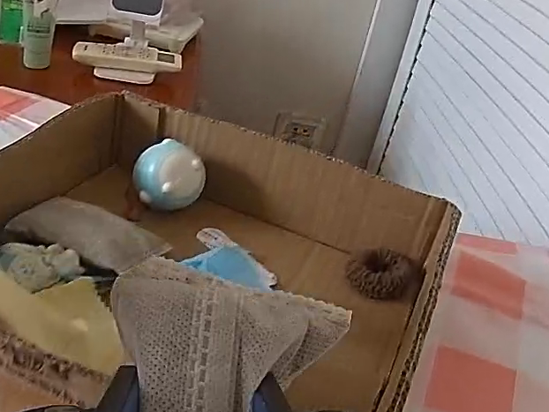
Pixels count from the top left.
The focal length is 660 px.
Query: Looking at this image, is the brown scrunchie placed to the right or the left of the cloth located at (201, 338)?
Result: right
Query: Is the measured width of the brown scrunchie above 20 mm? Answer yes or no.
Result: Yes.
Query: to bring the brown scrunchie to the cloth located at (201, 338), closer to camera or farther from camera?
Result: closer
